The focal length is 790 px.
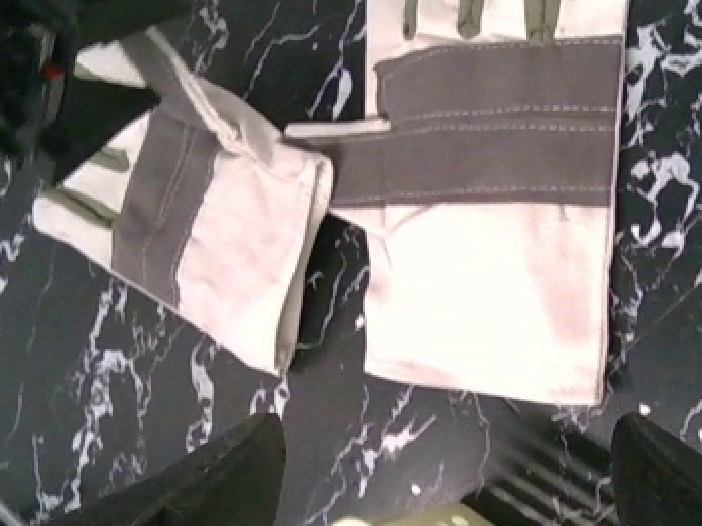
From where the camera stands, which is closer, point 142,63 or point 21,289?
point 142,63

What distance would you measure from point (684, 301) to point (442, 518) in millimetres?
143

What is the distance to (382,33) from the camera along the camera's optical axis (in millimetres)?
411

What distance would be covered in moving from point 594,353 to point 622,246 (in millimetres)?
49

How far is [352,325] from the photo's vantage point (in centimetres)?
42.1

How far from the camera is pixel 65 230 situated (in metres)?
0.552

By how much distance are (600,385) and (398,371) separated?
109mm

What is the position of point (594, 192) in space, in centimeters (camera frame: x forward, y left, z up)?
(33.8, -10.6, 3.1)

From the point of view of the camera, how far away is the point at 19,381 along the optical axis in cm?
59.6

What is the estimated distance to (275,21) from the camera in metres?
0.463

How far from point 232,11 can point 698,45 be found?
0.273 m

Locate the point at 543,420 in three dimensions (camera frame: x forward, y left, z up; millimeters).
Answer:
(353, -89, -72)

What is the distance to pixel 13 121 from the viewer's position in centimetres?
38.1

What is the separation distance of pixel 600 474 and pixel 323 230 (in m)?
0.194

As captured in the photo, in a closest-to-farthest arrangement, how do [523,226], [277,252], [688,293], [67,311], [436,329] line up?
[688,293] < [523,226] < [436,329] < [277,252] < [67,311]

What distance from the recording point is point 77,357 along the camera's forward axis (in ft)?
1.830

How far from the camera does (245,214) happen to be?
450 mm

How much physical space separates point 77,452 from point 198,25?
291 millimetres

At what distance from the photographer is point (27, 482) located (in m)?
0.587

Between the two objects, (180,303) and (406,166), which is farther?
(180,303)

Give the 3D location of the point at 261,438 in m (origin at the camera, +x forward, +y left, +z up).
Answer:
(0.132, 0.015, -0.029)

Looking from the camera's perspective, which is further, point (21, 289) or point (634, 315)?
point (21, 289)

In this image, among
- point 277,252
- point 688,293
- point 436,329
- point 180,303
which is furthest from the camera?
point 180,303
